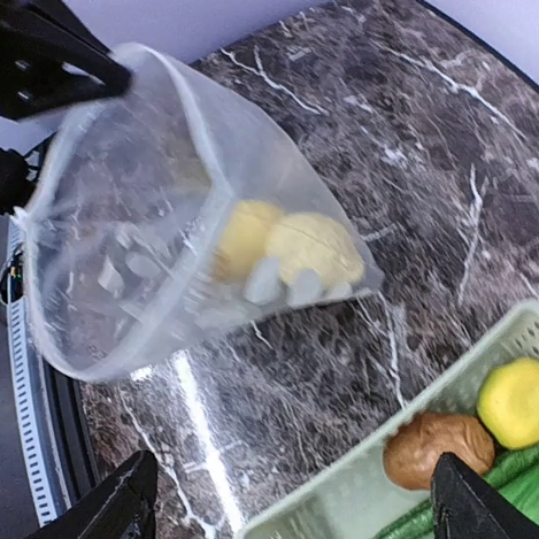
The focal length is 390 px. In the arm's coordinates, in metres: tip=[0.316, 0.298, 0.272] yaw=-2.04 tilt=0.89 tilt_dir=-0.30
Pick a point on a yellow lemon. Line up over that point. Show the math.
Yellow lemon: pixel (520, 399)
Going straight down, the gripper lands at: (351, 456)
Gap right in the image ≈ 0.131 m
Gap up in the image ≈ 0.029 m
Image right, in the arm's axes = (cos(yaw), sin(yaw)) = (cos(-2.04), sin(-2.04)) = (-0.452, -0.892)
Image up, in the arm's axes = (-sin(yaw), cos(yaw)) = (0.892, -0.452)
Move = gap right × image right + gap up × image up = 0.131 × (-0.452, -0.892) + 0.029 × (0.892, -0.452) = (-0.033, -0.130) m
Target = tip + move = (0.316, 0.298) + (-0.033, -0.130) = (0.283, 0.168) m
Length of the move = √((-0.033)² + (-0.130)²) = 0.134 m
Lined up before moving (within 0.02 m)? 0.134 ≥ 0.02, so no
